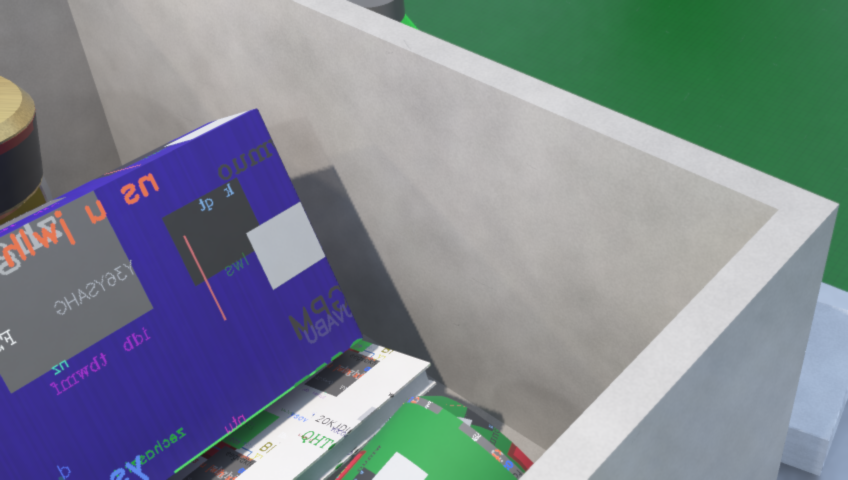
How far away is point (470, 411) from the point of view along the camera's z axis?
1.124ft

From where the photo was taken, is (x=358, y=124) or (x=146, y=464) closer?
(x=146, y=464)

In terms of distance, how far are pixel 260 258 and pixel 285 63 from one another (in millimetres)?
78

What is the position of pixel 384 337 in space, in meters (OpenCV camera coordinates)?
(-0.017, 0.043, 0.485)

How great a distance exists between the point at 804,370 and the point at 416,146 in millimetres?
182

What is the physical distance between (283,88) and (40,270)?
0.13 metres

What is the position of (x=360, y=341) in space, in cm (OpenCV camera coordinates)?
(-2.5, 4.0, 43.2)

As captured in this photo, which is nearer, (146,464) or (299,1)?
(146,464)

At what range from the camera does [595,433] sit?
0.24 m

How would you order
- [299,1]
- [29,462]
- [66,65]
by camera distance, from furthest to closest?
1. [66,65]
2. [299,1]
3. [29,462]

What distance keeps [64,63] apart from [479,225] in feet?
0.83

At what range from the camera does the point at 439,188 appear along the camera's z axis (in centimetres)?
39.2

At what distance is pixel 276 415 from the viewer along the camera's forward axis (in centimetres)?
40.2

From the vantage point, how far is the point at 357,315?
0.49 m

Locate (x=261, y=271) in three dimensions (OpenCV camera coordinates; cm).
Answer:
(-5.7, 1.1, 39.0)

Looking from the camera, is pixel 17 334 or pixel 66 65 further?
pixel 66 65

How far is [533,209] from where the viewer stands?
0.36 meters

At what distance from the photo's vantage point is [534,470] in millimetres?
234

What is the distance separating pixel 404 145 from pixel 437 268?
0.181 ft

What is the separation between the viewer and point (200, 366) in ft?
1.22

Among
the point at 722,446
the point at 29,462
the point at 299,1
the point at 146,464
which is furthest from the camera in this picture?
the point at 299,1

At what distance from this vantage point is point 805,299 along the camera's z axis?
0.30m

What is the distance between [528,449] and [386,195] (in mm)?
118
